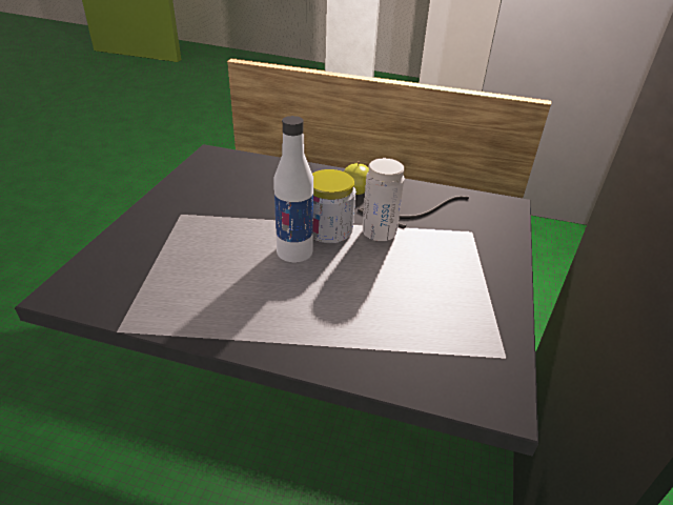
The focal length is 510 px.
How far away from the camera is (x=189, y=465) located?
48.01 inches

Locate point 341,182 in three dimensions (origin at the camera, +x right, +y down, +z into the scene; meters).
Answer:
(0.008, -0.115, 0.842)

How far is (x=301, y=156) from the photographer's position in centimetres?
74.1

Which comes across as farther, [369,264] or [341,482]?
[341,482]

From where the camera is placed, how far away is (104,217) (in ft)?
6.67

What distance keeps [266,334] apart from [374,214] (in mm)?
279

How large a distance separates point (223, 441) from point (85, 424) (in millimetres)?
356

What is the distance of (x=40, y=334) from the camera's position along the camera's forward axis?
153.2cm

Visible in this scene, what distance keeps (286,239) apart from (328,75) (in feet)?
1.76

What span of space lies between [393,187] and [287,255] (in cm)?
20.2

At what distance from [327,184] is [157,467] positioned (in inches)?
32.83

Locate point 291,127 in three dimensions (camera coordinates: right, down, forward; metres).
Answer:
(-0.062, -0.173, 0.710)

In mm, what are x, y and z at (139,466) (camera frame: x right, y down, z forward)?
(-467, 507, 1213)

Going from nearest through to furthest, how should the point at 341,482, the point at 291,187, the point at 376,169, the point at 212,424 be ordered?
the point at 291,187 → the point at 376,169 → the point at 341,482 → the point at 212,424

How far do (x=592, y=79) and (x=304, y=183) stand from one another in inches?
58.77

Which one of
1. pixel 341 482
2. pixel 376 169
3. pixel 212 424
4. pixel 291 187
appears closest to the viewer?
pixel 291 187

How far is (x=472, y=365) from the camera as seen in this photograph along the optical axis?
67.6 centimetres

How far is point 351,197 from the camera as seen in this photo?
0.84 meters

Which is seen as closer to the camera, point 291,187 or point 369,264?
point 291,187

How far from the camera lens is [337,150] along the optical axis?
1.28 m

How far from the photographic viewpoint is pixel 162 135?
264.6cm

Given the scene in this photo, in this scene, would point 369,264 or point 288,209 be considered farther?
point 369,264

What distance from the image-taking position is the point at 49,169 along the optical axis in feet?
7.60
